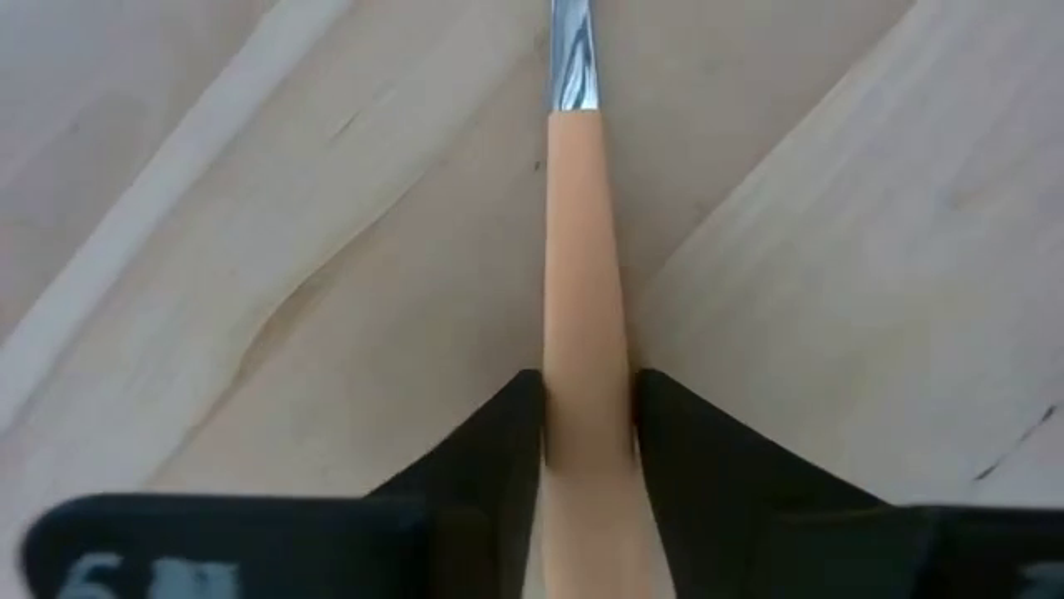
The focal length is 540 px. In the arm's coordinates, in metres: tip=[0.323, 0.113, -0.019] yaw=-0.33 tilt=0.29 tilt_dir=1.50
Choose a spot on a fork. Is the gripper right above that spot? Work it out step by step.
Fork: at (579, 300)
Where the gripper would land: (586, 399)
Error right in the image: about -0.002 m
Error up in the image: about 0.021 m
Image right, in the arm's axes = (cos(yaw), sin(yaw)) = (cos(-0.33), sin(-0.33)) = (0.946, -0.324)
Image up, in the arm's axes = (-sin(yaw), cos(yaw)) = (0.324, 0.946)
Move = error right * image right + error up * image up = -0.002 * (0.946, -0.324) + 0.021 * (0.324, 0.946) = (0.005, 0.021) m
Goal = tip + move = (0.323, 0.113) + (0.005, 0.021) = (0.328, 0.134) m
Length of the move = sqrt(0.005^2 + 0.021^2) = 0.022 m
Lined up (within 0.02 m)? 0.022 >= 0.02, so no
